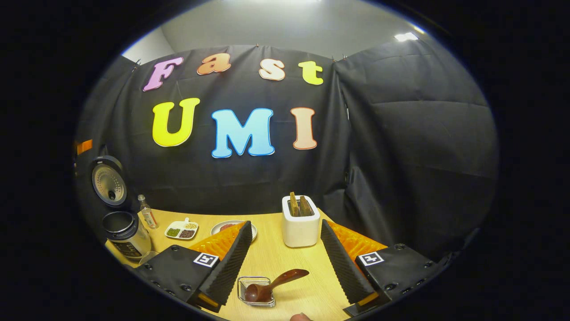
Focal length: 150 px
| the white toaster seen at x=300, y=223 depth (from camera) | 0.41 metres. |
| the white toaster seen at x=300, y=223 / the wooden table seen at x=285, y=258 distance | 0.16 metres. |
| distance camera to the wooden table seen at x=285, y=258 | 0.38 metres. |
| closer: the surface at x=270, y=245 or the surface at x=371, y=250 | The surface at x=371, y=250. |
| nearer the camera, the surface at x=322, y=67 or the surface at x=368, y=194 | The surface at x=368, y=194. |
